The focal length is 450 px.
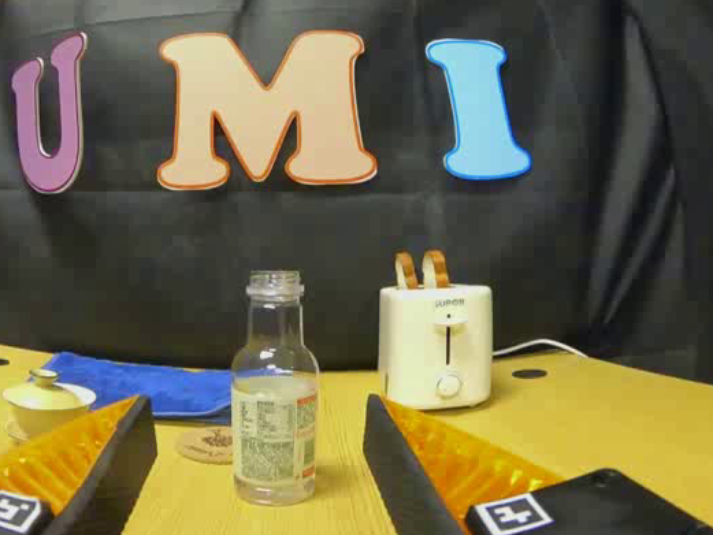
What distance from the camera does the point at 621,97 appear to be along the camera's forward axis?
0.715m

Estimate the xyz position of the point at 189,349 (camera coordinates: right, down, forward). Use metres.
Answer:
(-0.292, 0.175, 0.726)

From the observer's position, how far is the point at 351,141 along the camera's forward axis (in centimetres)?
69.5

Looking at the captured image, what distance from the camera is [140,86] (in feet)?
2.096

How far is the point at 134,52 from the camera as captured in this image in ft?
2.080

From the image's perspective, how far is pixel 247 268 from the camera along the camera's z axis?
0.705m

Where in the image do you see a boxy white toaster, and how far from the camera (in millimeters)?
(435, 346), 501 millimeters

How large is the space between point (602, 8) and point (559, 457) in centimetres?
98.8

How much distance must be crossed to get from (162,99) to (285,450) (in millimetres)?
669

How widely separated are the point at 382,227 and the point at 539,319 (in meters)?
0.356

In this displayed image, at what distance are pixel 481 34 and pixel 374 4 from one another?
22.3 centimetres

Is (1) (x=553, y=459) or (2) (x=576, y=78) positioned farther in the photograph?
(2) (x=576, y=78)

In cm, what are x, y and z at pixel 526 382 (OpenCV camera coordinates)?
(26.2, 20.1, 60.8)

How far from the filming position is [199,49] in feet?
2.106

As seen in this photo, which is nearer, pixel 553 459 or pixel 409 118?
pixel 553 459

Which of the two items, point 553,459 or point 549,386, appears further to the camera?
point 549,386

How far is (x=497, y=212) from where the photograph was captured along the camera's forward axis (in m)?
0.724

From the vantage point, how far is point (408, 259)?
596 mm
